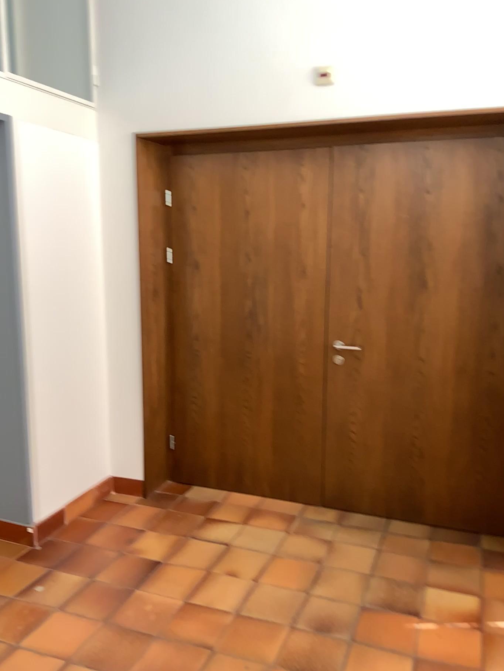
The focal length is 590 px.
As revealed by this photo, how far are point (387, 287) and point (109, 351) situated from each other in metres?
1.71

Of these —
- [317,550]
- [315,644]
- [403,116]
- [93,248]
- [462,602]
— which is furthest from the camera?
[93,248]

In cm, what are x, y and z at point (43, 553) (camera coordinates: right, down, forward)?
(-107, 112, 300)

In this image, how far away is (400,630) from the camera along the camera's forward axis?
2.44 metres

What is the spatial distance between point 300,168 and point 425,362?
1.28 metres

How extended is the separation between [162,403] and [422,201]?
6.55 feet

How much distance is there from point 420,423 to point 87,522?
1.95m

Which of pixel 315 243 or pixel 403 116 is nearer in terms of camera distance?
pixel 403 116

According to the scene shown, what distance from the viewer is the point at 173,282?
12.1 ft

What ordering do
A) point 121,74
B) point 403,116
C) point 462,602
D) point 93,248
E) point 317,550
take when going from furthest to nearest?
point 93,248 > point 121,74 > point 317,550 > point 403,116 > point 462,602

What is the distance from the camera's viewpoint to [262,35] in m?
3.01

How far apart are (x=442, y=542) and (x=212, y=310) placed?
1.85m

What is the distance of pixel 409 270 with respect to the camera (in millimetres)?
3187

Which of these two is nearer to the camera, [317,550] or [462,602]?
[462,602]

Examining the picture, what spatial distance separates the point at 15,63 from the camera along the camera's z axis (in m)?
3.49

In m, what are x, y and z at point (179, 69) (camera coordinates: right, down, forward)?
(-0.40, -1.45, 3.18)

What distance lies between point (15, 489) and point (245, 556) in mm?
1254

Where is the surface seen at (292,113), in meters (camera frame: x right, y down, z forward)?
(0.21, -1.14, 3.02)

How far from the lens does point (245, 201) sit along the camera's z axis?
3443 millimetres

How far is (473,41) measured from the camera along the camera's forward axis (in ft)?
8.81

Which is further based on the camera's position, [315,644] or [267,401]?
[267,401]

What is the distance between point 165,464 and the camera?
3887 mm

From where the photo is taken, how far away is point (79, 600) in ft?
8.60
